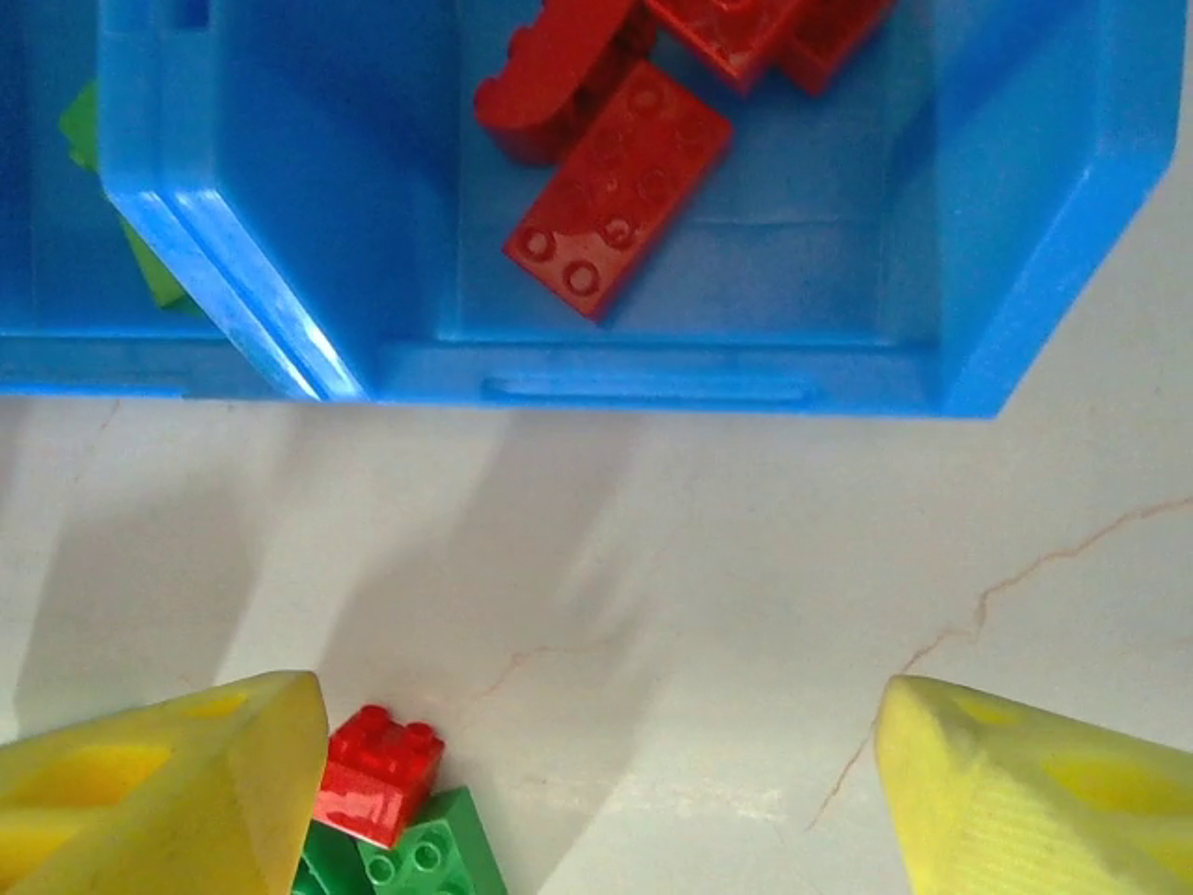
<question>Does nudging the small red studded plastic brick at column 647, row 150 toward the right edge of the picture mean closing in on the red lego at column 383, row 763 sideways?</question>
<answer>No.</answer>
<question>If a tape measure were stretched from the small red studded plastic brick at column 647, row 150 to the red lego at column 383, row 763, which way would it unroll in the image, right or left?</question>
<answer>Left.</answer>
<question>If y counts upward from the bottom of the image, does min(y of the small red studded plastic brick at column 647, row 150, y of the studs-up green brick at column 440, row 856) equal the y of the small red studded plastic brick at column 647, row 150?</question>
<answer>No.</answer>
<question>Pulling a blind down over this picture from the top, which disappears first: the small red studded plastic brick at column 647, row 150 or the studs-up green brick at column 440, row 856?</question>
<answer>The small red studded plastic brick.</answer>
